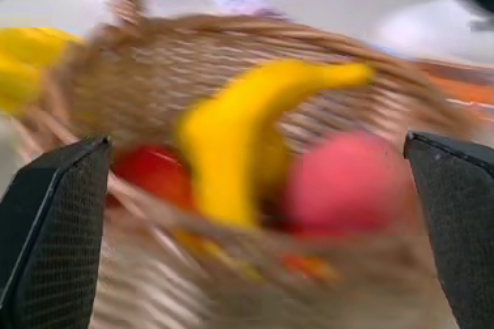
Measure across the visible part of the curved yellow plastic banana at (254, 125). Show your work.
Actual size ≈ 8.8 cm
Endpoints: (196, 202), (303, 62)
Size in the image = √((303 - 196)² + (202 - 62)²) = 176 px
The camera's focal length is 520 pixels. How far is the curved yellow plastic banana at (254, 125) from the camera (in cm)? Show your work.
Distance from the camera = focal length × actual size / size in the image = 520 × 8.8 / 176 = 26.0 cm
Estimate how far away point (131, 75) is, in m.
0.296
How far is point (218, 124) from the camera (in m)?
0.243
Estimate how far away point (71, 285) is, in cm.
7.4
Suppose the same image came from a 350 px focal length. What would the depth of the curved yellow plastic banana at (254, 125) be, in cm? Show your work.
Distance from the camera = focal length × actual size / size in the image = 350 × 8.8 / 176 = 17.5 cm
